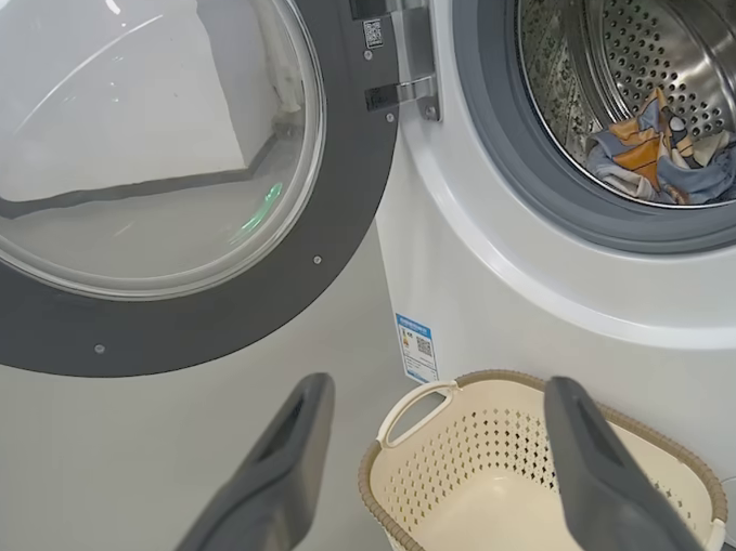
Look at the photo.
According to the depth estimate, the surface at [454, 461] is 57cm from the camera.
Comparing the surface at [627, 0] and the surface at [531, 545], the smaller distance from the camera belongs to the surface at [531, 545].
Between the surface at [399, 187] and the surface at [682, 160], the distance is 28cm.
